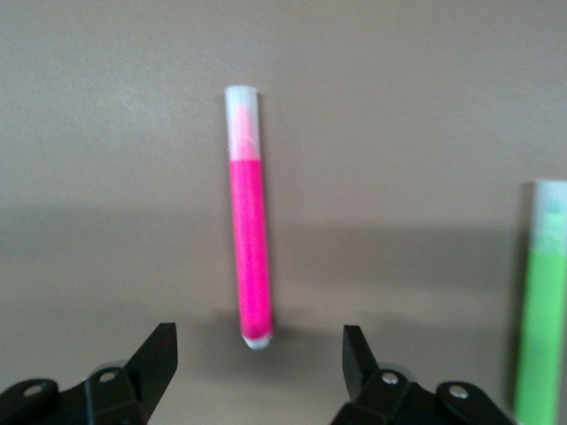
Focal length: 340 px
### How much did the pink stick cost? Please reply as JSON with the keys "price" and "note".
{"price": null, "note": "The photo can't show what it cost, so I can't tell."}

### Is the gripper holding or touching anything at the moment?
No, its jaws are open and empty.

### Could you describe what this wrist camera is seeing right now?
Two brightly coloured, marker-like sticks with pale caps rest on a plain greyish surface, one pink near the middle and one green cut off by the right edge. The dark jaws of a gripper show along the bottom, and soft shadows fall across the surface.

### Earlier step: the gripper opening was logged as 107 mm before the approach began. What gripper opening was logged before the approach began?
The logged gripper opening was 107 mm.

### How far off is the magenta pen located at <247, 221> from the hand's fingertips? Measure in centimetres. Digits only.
5.7

